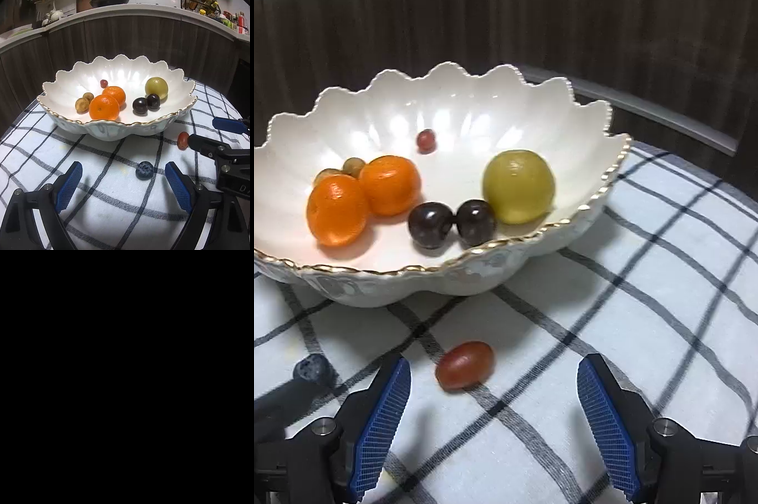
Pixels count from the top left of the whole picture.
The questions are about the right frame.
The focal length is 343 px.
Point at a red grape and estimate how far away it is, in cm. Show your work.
Location: (464, 365)
Endpoints: (438, 381), (494, 353)
Size in pixels = sqrt((494 - 438)^2 + (381 - 353)^2) = 63 px
True size: about 2.9 cm
Depth = focal length * true size / size in pixels = 343 * 2.9 / 63 = 15.8 cm
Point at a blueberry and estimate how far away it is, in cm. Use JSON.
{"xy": [313, 369], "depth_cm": 14.4}
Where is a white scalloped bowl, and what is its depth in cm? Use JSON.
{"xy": [533, 246], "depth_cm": 13.9}
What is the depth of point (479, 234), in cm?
19.6
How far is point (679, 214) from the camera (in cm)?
23.9
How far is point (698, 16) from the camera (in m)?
0.386
